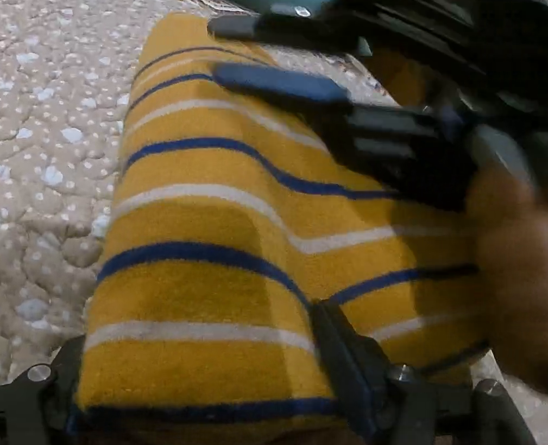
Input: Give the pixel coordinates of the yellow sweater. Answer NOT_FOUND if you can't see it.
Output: 226,234
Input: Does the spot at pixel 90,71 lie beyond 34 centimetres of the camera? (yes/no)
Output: no
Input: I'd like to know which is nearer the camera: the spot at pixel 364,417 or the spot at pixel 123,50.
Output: the spot at pixel 364,417
